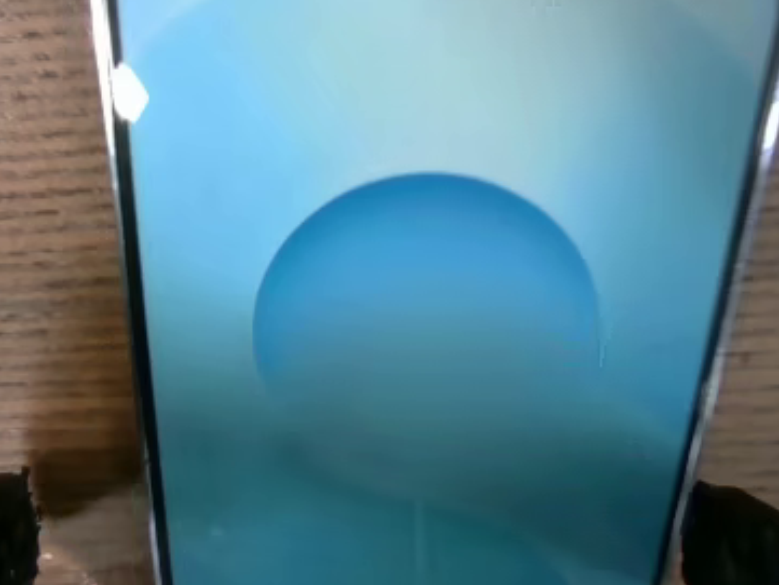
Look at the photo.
<question>tell me up or down in the wrist image to point at the phone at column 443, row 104
1. down
2. up</question>
<answer>2</answer>
<question>i need the depth for the phone
1. 75 mm
2. 50 mm
3. 33 mm
4. 112 mm</question>
<answer>1</answer>
<question>Estimate how far the phone sits to the left or right of the gripper tips. Roughly is fine.</question>
<answer>Right 8 mm</answer>
